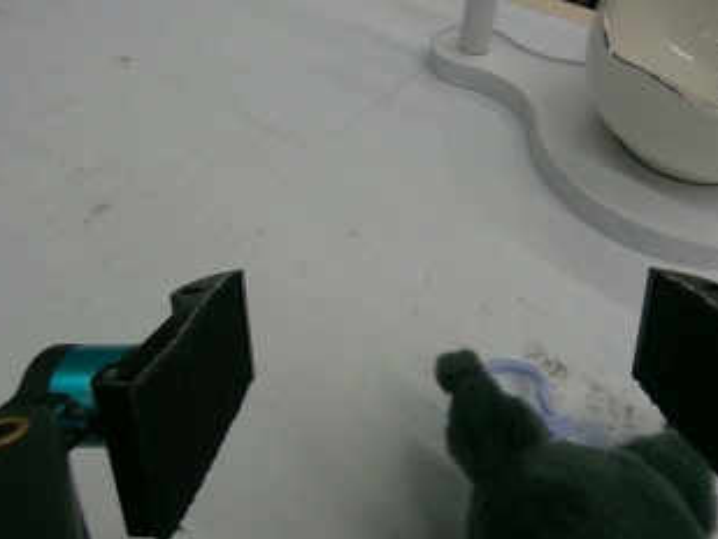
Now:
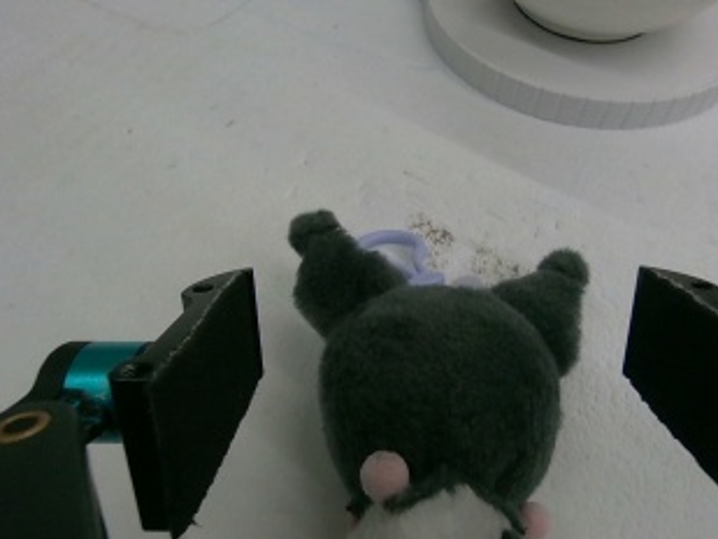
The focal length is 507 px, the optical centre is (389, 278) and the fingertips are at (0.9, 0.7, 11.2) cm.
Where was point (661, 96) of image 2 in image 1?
out of view
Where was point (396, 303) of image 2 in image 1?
[561, 468]
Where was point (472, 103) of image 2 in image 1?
[578, 232]
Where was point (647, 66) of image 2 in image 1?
out of view
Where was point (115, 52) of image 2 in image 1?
[246, 154]
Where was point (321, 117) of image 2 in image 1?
[437, 234]
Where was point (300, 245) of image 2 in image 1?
[450, 384]
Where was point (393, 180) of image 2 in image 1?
[508, 305]
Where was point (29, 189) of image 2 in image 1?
[171, 284]
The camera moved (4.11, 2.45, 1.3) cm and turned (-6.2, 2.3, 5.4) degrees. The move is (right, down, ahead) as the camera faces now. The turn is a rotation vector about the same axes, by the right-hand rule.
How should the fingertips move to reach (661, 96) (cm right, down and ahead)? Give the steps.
In image 1: out of view, so can't triangulate
Estimated depth: about 22.6 cm
Right of the camera = (x - centre x) * depth / focal length = (661 - 389) * 22.6 / 507 = 12.1 cm
Down from the camera = (y - centre y) * depth / focal length = (96 - 278) * 22.6 / 507 = -8.1 cm
Offset = (right, down, depth) - fingertips = (12.1, -8.1, 22.6) - (0.9, 0.7, 11.2) = (11.2, -8.8, 11.4) cm
Between the fingers? no
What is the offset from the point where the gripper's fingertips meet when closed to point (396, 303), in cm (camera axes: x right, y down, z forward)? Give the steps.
In image 1: (561, 468)
Lens distortion: small
Corrected for the turn = (561, 468) rotated by (6.2, -2.3, -5.4) degrees = (547, 391)
Parallax in x = 547 - 396 = 151 px
Pixels from centre = 547 - 389 = 158 px
Depth = (focal length * move right - pixels from centre * move ahead) / parallax = (507 * 4.11 - 158 * 1.3) / 151 = (2083.77 - 205.4) / 151 = 1878.37 / 151 = 12.4 cm
Right of the camera = (x - centre x) * depth / focal length = (396 - 389) * 12.4 / 507 = 0.2 cm
Down from the camera = (y - centre y) * depth / focal length = (303 - 278) * 12.4 / 507 = 0.6 cm
Offset = (right, down, depth) - fingertips = (0.2, 0.6, 12.4) - (0.9, 0.7, 11.2) = (-0.7, -0.1, 1.2) cm
Between the fingers? maybe
